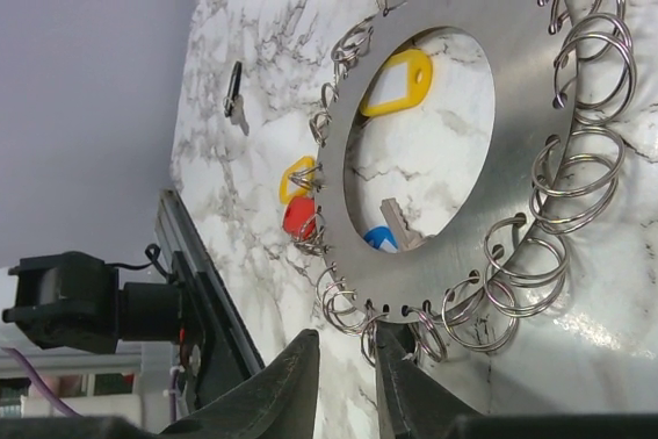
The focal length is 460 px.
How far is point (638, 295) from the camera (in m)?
0.11
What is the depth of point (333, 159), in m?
0.23
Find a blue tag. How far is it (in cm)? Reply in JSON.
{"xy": [380, 238], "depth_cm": 19.9}
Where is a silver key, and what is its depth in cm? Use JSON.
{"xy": [409, 238], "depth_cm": 18.2}
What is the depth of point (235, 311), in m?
0.37
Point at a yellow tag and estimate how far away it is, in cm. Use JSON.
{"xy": [400, 86], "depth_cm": 19.3}
